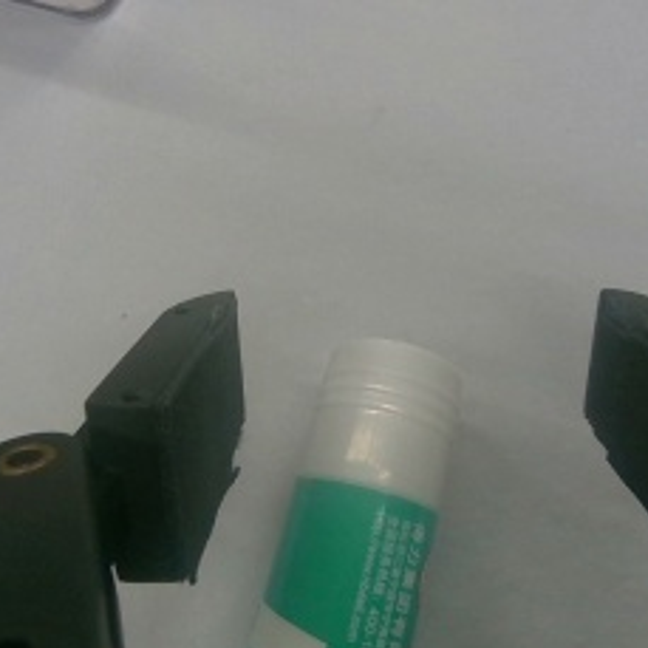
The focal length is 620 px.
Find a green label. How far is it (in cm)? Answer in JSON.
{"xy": [346, 575], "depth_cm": 9.3}
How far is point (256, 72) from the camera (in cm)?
16.6
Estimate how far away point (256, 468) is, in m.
0.123
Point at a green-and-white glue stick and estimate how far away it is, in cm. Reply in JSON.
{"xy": [335, 632], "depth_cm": 9.0}
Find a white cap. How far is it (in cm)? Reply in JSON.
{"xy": [383, 431], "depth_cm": 10.2}
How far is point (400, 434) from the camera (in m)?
0.103
